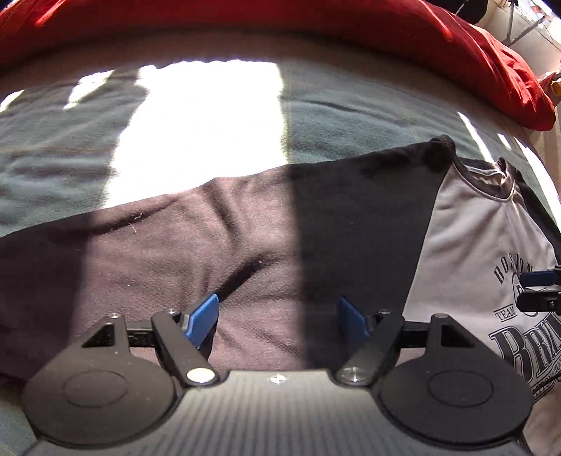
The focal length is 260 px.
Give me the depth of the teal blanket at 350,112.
Around 26.0 cm
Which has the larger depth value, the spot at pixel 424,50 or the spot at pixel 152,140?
The spot at pixel 424,50
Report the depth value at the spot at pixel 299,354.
Around 13.7 cm
